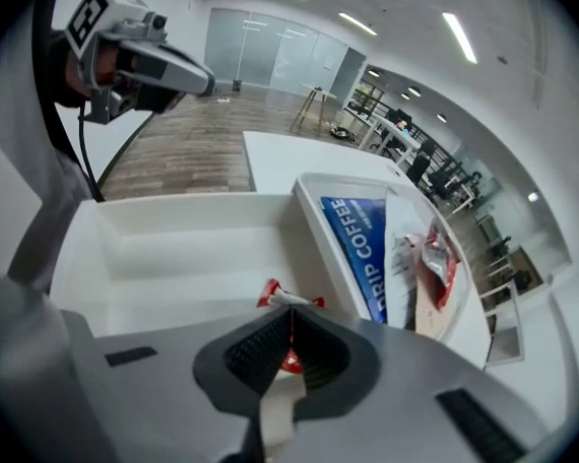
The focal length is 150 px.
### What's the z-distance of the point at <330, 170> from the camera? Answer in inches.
12.6in

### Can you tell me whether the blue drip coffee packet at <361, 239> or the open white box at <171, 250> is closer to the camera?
the blue drip coffee packet

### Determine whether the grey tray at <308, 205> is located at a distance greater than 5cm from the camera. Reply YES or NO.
YES

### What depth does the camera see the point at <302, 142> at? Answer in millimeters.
360mm

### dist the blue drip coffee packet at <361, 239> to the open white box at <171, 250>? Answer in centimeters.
16.7cm

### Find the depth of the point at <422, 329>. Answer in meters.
0.081m

